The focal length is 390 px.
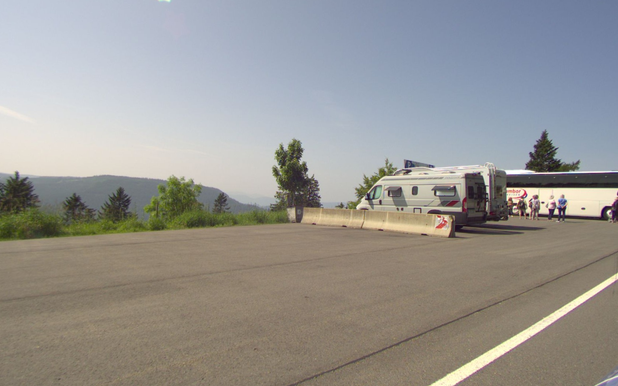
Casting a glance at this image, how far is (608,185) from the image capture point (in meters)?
28.3

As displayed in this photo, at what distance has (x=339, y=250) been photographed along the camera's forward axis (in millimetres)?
10409

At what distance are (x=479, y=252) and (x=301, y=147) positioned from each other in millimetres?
14043

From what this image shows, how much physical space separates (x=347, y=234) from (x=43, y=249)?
9481mm

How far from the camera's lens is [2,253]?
8.82 metres

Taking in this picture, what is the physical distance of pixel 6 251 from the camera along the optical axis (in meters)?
9.43

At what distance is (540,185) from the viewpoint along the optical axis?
1235 inches

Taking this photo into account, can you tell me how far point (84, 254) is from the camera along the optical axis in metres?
9.00

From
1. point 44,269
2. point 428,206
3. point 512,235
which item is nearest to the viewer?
point 44,269

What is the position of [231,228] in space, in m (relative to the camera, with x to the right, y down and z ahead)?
(-3.28, 1.46, 16.48)

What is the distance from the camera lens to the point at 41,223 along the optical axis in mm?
13821

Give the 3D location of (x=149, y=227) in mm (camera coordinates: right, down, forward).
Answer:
(-6741, 1421, 16328)

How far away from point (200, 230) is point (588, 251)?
42.7 ft

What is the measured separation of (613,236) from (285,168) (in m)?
14.9

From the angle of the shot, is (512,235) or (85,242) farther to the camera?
(512,235)

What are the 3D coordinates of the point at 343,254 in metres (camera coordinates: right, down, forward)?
(0.86, 1.48, 9.82)

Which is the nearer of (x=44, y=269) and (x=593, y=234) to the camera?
(x=44, y=269)

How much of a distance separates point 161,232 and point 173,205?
10754 mm

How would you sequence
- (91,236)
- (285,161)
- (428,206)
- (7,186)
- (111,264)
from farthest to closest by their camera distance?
(7,186) → (285,161) → (428,206) → (91,236) → (111,264)

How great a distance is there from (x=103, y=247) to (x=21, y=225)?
5.63m

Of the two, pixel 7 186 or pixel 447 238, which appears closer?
pixel 447 238

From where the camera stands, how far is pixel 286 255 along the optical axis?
370 inches

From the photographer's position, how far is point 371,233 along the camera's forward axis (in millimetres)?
15287
